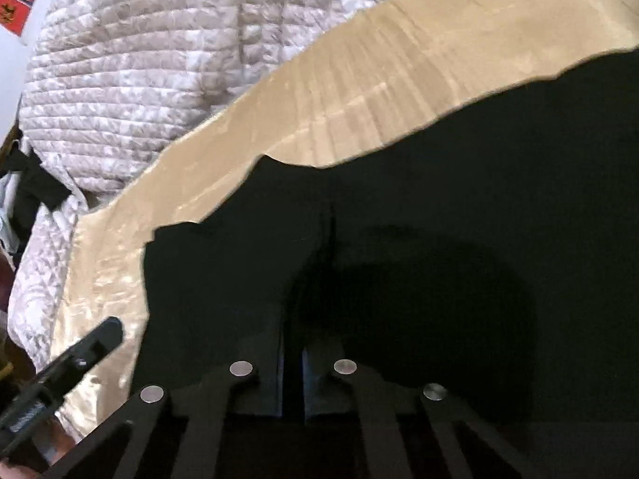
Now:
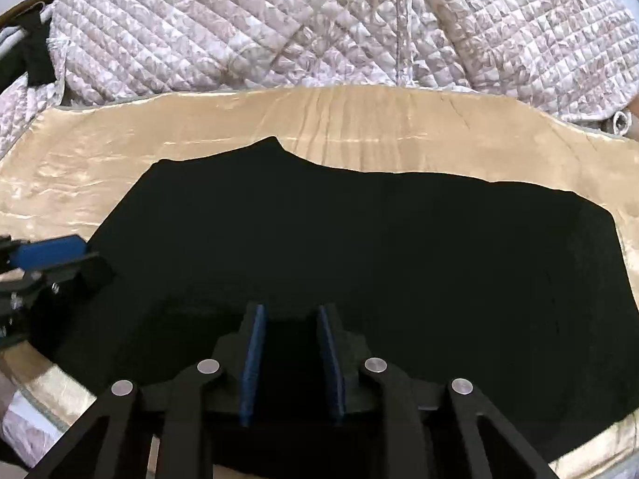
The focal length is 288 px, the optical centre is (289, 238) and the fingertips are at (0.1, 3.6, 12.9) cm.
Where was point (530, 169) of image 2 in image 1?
[579, 23]
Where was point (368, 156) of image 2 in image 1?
[382, 113]
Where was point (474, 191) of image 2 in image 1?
[531, 106]
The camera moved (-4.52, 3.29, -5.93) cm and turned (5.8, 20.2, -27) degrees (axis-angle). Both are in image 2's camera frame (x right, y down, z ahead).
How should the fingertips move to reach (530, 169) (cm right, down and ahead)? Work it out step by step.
In image 1: (579, 23)
Lens distortion: too large to triangulate
Depth by eye ≈ 20.1 cm
Right of the camera ≈ 23.6 cm
Down from the camera ≈ -6.8 cm
Offset = (right, down, depth) - fingertips = (23.6, -6.8, 20.1) - (0.1, 3.6, 12.9) = (23.5, -10.4, 7.2) cm
Between the fingers? no
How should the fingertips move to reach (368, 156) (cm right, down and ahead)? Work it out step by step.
In image 1: (382, 113)
Lens distortion: too large to triangulate
Depth by eye ≈ 23.8 cm
Right of the camera ≈ 6.9 cm
Down from the camera ≈ -7.3 cm
Offset = (right, down, depth) - fingertips = (6.9, -7.3, 23.8) - (0.1, 3.6, 12.9) = (6.8, -10.9, 10.9) cm
Between the fingers? no
